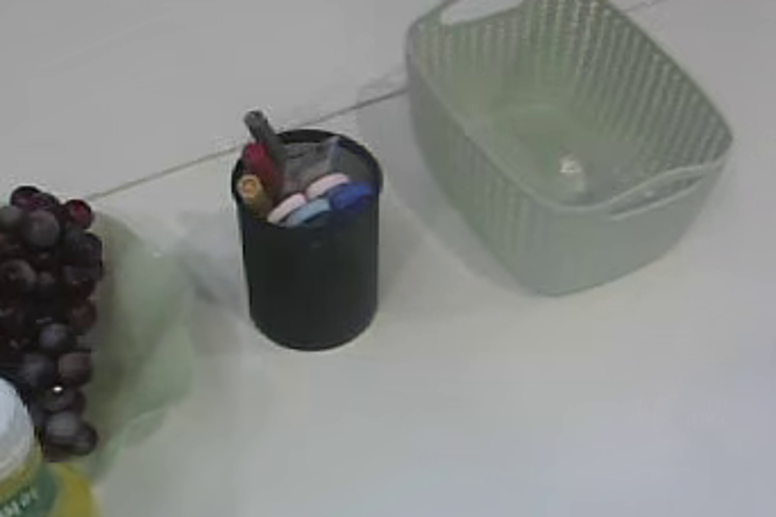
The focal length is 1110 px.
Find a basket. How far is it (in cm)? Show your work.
Location: (568, 139)
Endpoints: (457, 205), (655, 42)
Size in pixels = √((655 - 457)² + (205 - 42)²) = 256 px
Real size ≈ 17.3 cm
Distance = focal length × real size / size in pixels = 1110 × 17.3 / 256 = 75.0 cm
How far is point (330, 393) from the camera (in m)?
0.652
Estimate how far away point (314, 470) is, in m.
0.618
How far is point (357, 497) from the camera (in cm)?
60.8
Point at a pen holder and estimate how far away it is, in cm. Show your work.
Location: (311, 275)
Endpoints: (243, 257), (378, 236)
Size in pixels = √((378 - 243)² + (257 - 236)²) = 137 px
Real size ≈ 7.7 cm
Distance = focal length × real size / size in pixels = 1110 × 7.7 / 137 = 62.4 cm
